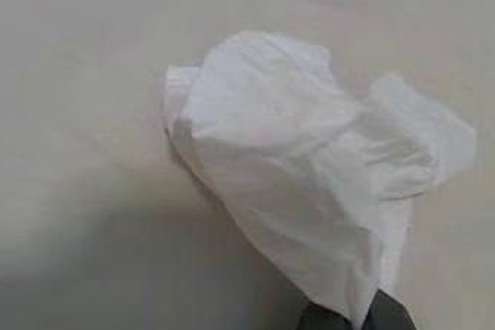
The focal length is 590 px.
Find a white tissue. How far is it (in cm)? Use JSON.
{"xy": [317, 170], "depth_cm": 9.5}
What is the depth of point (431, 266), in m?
0.100
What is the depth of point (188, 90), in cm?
10.5
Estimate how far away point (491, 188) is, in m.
0.109
